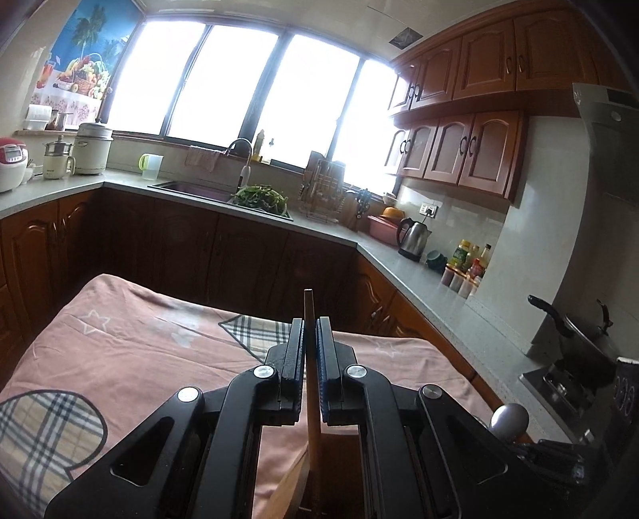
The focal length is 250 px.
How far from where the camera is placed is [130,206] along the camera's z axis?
1.000 m

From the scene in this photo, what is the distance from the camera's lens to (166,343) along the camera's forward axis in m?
0.318

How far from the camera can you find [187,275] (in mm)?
1196

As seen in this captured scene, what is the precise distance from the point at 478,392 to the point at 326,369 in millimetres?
600

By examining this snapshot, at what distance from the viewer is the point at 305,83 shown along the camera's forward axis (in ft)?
5.226

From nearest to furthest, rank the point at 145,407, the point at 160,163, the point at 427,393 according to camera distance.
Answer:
the point at 427,393 → the point at 145,407 → the point at 160,163

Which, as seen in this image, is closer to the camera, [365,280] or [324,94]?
[365,280]

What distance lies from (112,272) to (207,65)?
1.691 metres

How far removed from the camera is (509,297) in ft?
2.187

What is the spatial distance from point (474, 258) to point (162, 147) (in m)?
2.072

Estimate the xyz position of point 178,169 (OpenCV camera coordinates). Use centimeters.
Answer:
(-89.5, -64.6, 146.3)

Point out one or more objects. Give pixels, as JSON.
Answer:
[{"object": "stove", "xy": [554, 394]}, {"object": "wooden chopstick", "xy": [310, 383]}]

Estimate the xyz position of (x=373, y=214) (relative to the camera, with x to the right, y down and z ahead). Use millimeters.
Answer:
(486, -350, 1760)

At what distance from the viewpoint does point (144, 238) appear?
1074mm

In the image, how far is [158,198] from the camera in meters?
1.022

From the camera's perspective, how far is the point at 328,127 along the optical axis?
1.754 meters

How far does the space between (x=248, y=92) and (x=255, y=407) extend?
205.7cm
